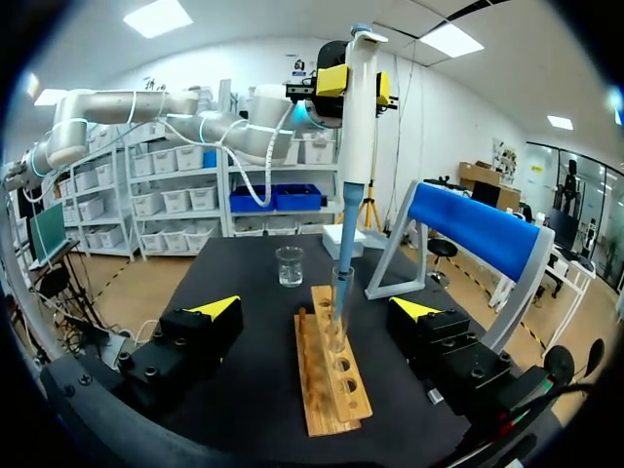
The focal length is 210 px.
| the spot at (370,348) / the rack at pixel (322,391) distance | 0.125 meters |
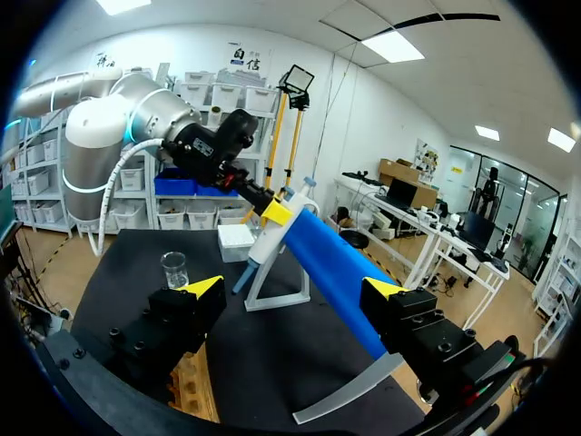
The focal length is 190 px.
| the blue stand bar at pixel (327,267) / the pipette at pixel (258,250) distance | 0.106 meters |
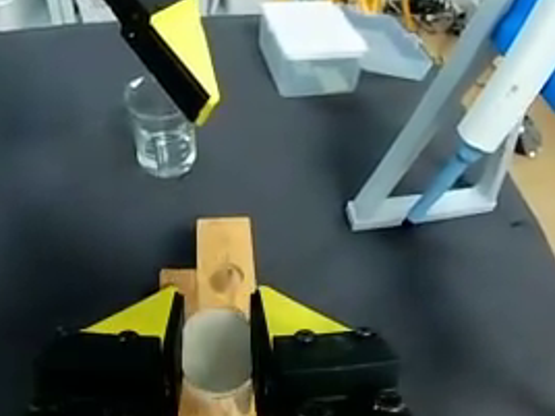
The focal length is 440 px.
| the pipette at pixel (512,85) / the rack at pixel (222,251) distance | 0.198 meters |
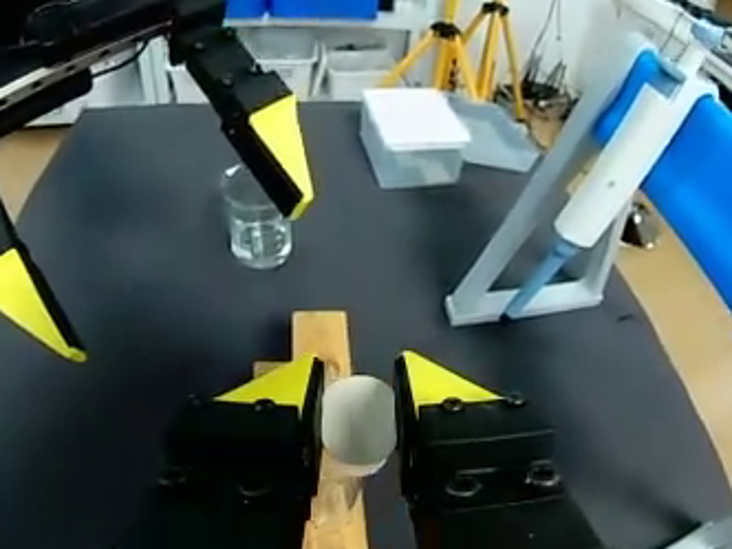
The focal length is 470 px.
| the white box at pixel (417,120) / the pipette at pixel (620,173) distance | 0.339 meters |
